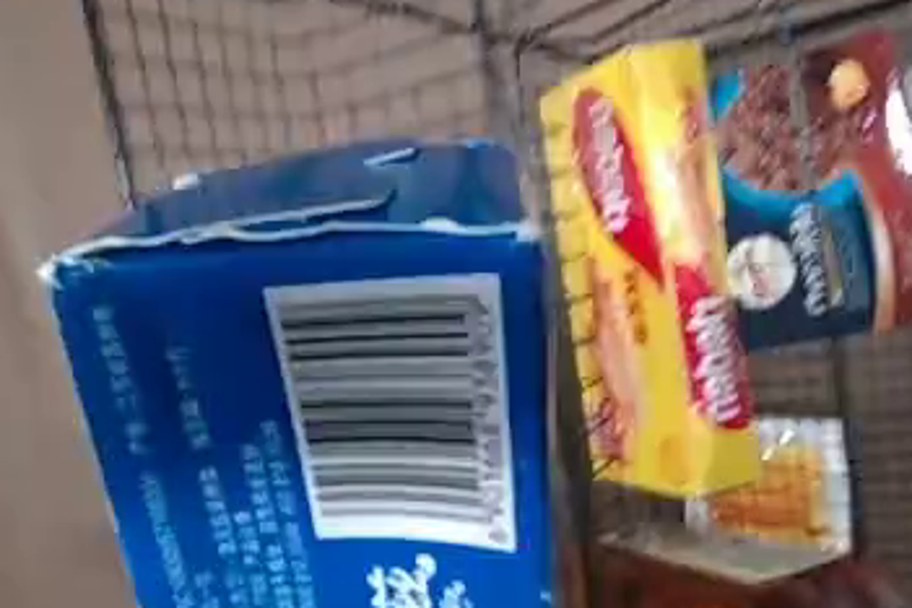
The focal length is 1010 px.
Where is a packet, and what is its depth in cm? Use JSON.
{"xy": [837, 261], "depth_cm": 54.9}
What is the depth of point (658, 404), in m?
0.46
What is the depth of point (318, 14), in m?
0.74
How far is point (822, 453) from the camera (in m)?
0.59
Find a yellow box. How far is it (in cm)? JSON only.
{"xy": [630, 146], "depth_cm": 43.7}
